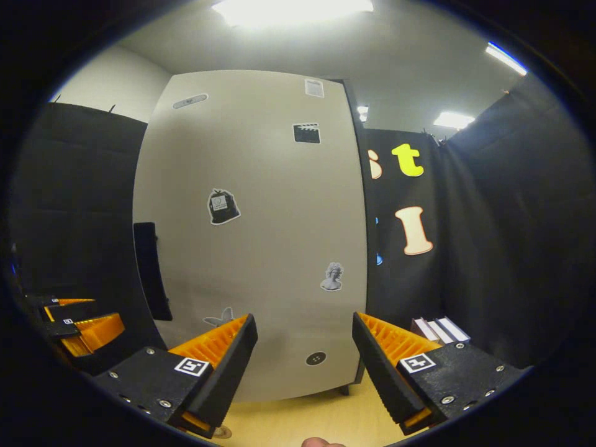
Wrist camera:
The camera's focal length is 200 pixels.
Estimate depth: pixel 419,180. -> Close to 101.2 centimetres.
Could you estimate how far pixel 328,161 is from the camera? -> I'd estimate 29.5 centimetres.
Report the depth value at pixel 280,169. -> Roughly 27.0 centimetres.
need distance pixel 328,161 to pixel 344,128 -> Somewhere around 8.8 centimetres.
